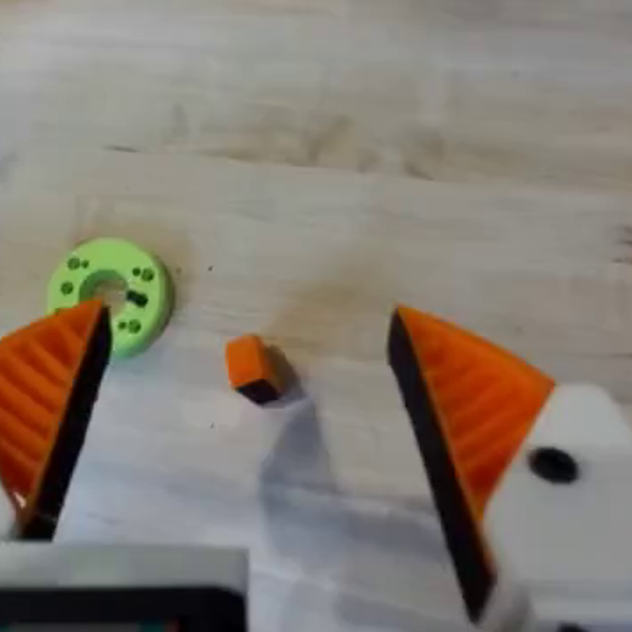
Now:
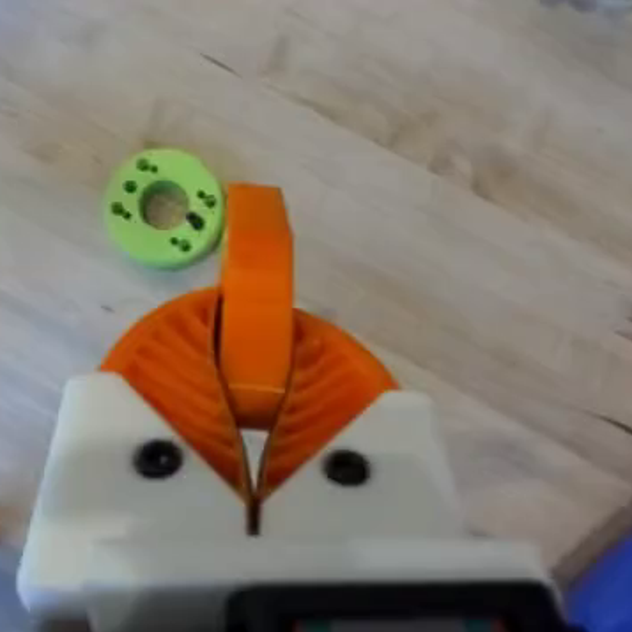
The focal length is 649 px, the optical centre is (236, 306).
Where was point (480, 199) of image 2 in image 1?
[418, 180]
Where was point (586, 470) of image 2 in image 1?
out of view
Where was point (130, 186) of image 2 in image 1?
[66, 288]
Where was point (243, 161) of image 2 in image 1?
[172, 228]
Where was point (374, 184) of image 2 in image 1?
[307, 204]
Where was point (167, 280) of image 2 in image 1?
[131, 368]
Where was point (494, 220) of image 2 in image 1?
[440, 195]
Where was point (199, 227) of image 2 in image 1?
[142, 303]
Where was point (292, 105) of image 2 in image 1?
[204, 160]
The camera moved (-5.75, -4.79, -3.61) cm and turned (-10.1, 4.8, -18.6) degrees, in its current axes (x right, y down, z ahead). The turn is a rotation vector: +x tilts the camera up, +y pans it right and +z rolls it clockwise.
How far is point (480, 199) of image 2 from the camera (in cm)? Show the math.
Match in image 1: (418, 180)
Lens distortion: small
Without the rotation = (418, 180) rotated by (10.1, -4.8, 18.6) degrees = (417, 121)
Shift in y = 121 - 199 = -78 px
Pixels from centre = 121 - 306 = -185 px
Depth = (focal length · move down - pixels from centre · move ahead) / shift = (649 · (-4.79) - (-185) · (-3.61)) / (-78) = (-3108.71 - 667.85) / (-78) = -3776.56 / (-78) = 48.4 cm
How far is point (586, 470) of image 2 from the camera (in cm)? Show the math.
Match in image 1: out of view, so can't triangulate
Estimated depth ≈ 45.5 cm
